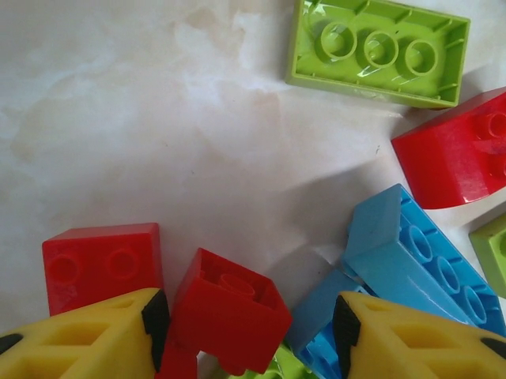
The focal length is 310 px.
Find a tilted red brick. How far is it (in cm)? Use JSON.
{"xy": [229, 312], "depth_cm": 9.2}
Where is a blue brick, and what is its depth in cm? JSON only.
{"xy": [316, 306], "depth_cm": 11.4}
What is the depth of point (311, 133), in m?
0.120
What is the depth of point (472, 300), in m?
0.110
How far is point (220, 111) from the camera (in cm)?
11.4
